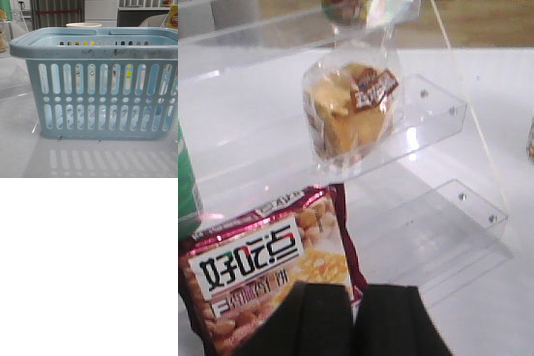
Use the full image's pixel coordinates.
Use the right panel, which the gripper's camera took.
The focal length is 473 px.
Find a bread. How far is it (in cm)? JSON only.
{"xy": [348, 105], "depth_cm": 39.2}
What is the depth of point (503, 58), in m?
0.827
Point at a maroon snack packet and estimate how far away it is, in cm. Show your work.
Pixel: (264, 276)
Edges: (185, 307), (347, 235)
Span in pixels = √((347 − 185)² + (307 − 235)²) = 177 px
Actual span ≈ 13.3 cm
Depth = focal length × actual span ÷ span in pixels = 473 × 13.3 ÷ 177 = 35.5 cm
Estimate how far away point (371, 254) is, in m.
0.489
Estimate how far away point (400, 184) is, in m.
0.577
